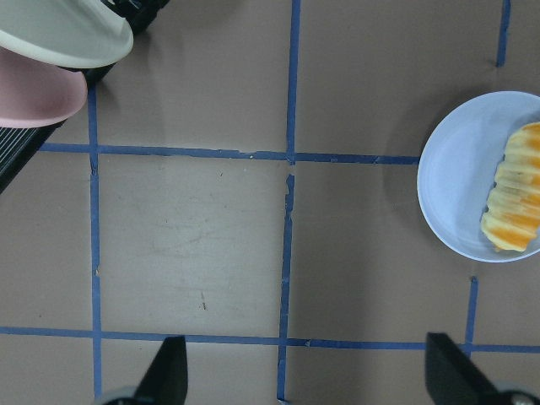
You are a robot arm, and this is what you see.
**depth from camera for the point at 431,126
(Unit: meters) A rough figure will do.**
0.47 meters.

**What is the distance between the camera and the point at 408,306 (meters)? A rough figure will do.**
0.51 meters.

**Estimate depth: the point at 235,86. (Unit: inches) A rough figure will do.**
18 inches.

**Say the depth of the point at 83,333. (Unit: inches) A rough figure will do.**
20 inches.

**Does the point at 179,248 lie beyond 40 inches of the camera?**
No.

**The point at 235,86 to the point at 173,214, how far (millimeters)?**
174 millimeters.

